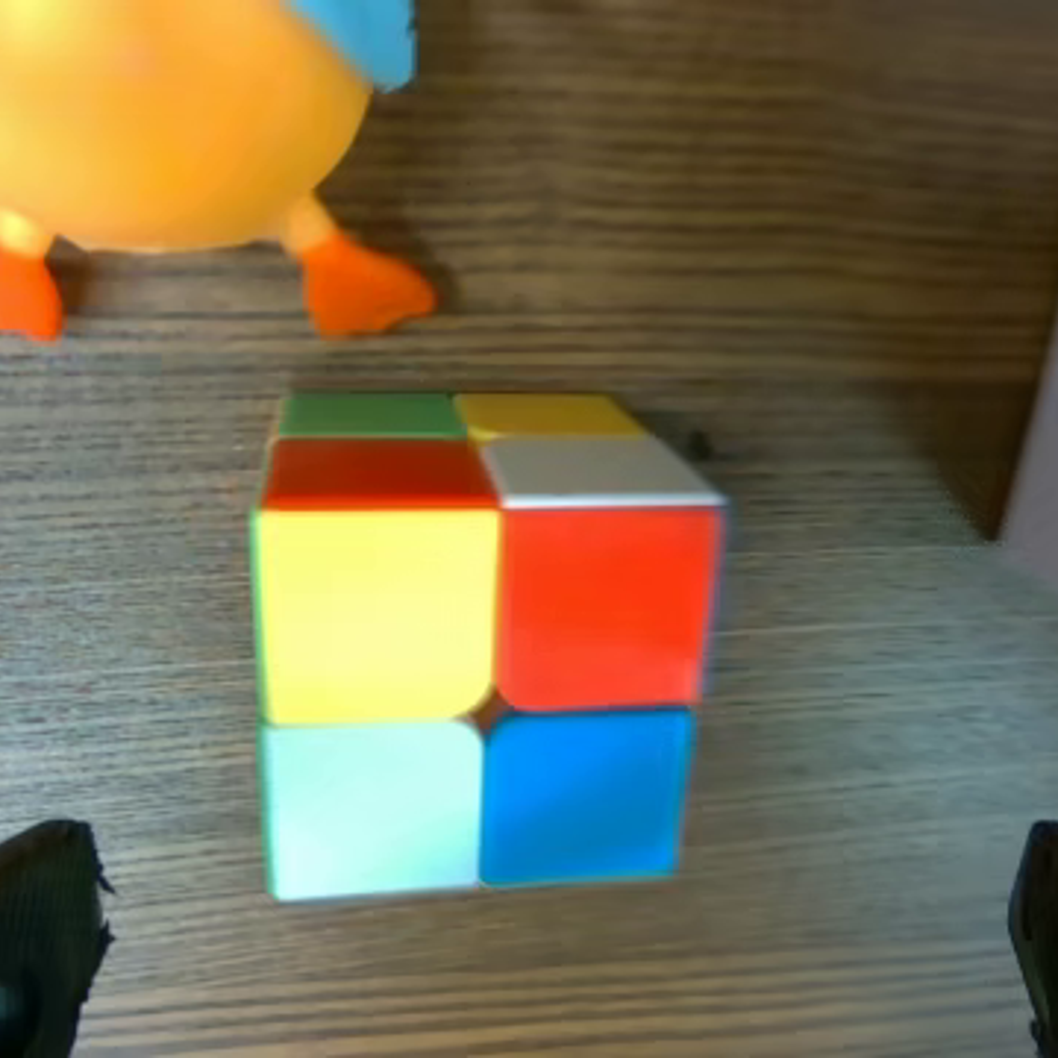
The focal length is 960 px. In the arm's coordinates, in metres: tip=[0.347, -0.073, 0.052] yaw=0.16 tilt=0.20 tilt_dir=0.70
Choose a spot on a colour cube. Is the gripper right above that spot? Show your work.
Colour cube: pixel (486, 545)
Going straight down, the gripper lands at: (531, 771)
Offset right in the picture ≈ -0.004 m
Offset up in the picture ≈ 0.029 m
Picture right, in the arm's axes = (cos(yaw), sin(yaw)) = (cos(0.16), sin(0.16)) = (0.987, 0.159)
Picture up, in the arm's axes = (-sin(yaw), cos(yaw)) = (-0.159, 0.987)
Move = offset right × picture right + offset up × picture up = -0.004 × (0.987, 0.159) + 0.029 × (-0.159, 0.987) = (-0.009, 0.028) m
Goal = tip + move = (0.347, -0.073) + (-0.009, 0.028) = (0.338, -0.045) m
Length of the move = √((-0.009)² + 0.028²) = 0.029 m
Lined up (within 0.02 m)? 0.029 ≥ 0.02, so no
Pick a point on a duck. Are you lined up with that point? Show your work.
Duck: pixel (145, 121)
Going straight down, the gripper lands at: (531, 771)
Offset right in the picture ≈ -0.034 m
Offset up in the picture ≈ 0.070 m
Picture right, in the arm's axes = (cos(yaw), sin(yaw)) = (cos(0.16), sin(0.16)) = (0.987, 0.159)
Picture up, in the arm's axes = (-sin(yaw), cos(yaw)) = (-0.159, 0.987)
Move = offset right × picture right + offset up × picture up = -0.034 × (0.987, 0.159) + 0.070 × (-0.159, 0.987) = (-0.045, 0.064) m
Goal = tip + move = (0.347, -0.073) + (-0.045, 0.064) = (0.302, -0.009) m
Length of the move = √((-0.045)² + 0.064²) = 0.078 m
Lined up (within 0.02 m)? 0.078 ≥ 0.02, so no
